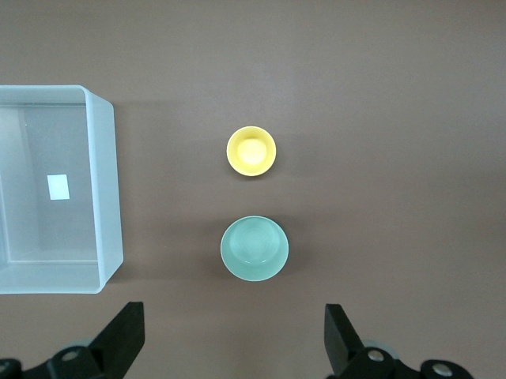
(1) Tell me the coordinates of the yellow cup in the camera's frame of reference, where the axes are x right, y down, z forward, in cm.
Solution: (-0.9, -8.2, 54.4)
